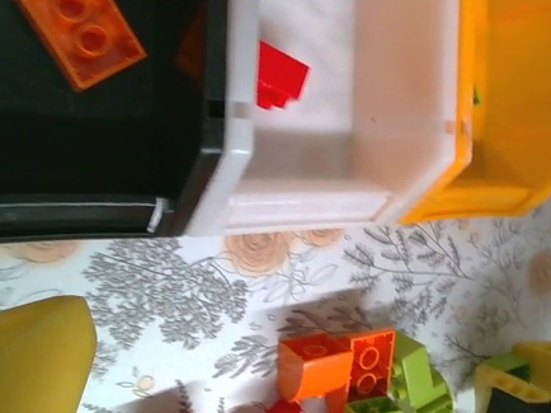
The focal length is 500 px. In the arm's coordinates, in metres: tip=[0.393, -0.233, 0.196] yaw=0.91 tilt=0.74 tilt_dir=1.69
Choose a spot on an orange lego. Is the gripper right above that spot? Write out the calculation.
Orange lego: pixel (65, 0)
Going straight down, the gripper lands at: (156, 230)
Offset right in the picture: about -0.035 m
Offset up in the picture: about 0.098 m
Picture right, in the arm's axes = (cos(yaw), sin(yaw)) = (cos(0.91), sin(0.91)) = (0.614, 0.790)
Picture up, in the arm's axes = (-sin(yaw), cos(yaw)) = (-0.790, 0.614)
Move = offset right * picture right + offset up * picture up = -0.035 * (0.614, 0.790) + 0.098 * (-0.790, 0.614) = (-0.099, 0.033) m
Goal = tip + move = (0.393, -0.233) + (-0.099, 0.033) = (0.294, -0.200) m
Length of the move = sqrt((-0.099)^2 + 0.033^2) = 0.104 m
Lined up (within 0.02 m)? 0.104 >= 0.02, so no
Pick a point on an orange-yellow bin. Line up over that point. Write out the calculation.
Orange-yellow bin: pixel (526, 12)
Going straight down, the gripper lands at: (156, 230)
Offset right in the picture: about 0.249 m
Offset up in the picture: about 0.128 m
Picture right, in the arm's axes = (cos(yaw), sin(yaw)) = (cos(0.91), sin(0.91)) = (0.614, 0.790)
Picture up, in the arm's axes = (-sin(yaw), cos(yaw)) = (-0.790, 0.614)
Move = offset right * picture right + offset up * picture up = 0.249 * (0.614, 0.790) + 0.128 * (-0.790, 0.614) = (0.052, 0.275) m
Goal = tip + move = (0.393, -0.233) + (0.052, 0.275) = (0.445, 0.042) m
Length of the move = sqrt(0.052^2 + 0.275^2) = 0.280 m
Lined up to begin with (within 0.02 m)? 0.280 >= 0.02, so no
